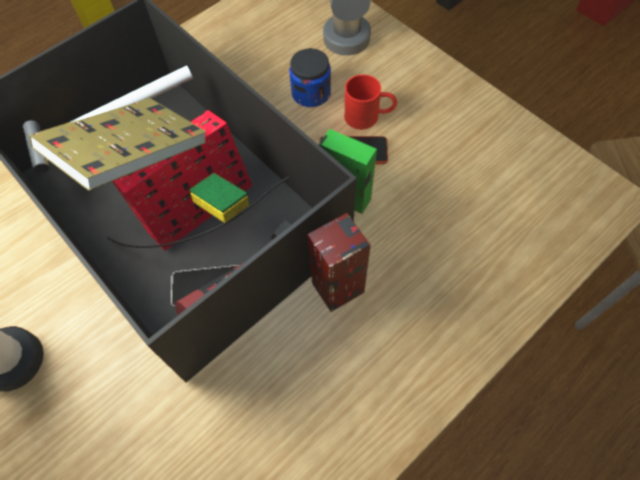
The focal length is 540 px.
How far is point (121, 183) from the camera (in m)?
0.93
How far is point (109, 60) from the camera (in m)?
1.11
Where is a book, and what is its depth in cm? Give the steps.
Location: (117, 142)
Edge pixels: (54, 164), (189, 122)
Apparent size = sqrt((189 - 54)^2 + (164 - 122)^2) = 141 px
Physical size ≈ 23.5 cm
Depth = focal length * physical size / apparent size = 540 * 23.5 / 141 = 90.0 cm
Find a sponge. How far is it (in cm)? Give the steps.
Location: (219, 197)
Edge pixels: (209, 212), (229, 182)
Apparent size = sqrt((229 - 209)^2 + (212 - 182)^2) = 36 px
Physical size ≈ 6.2 cm
Depth = focal length * physical size / apparent size = 540 * 6.2 / 36 = 93.0 cm
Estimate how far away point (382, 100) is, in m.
1.22
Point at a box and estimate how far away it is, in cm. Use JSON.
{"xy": [338, 261], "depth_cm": 82.3}
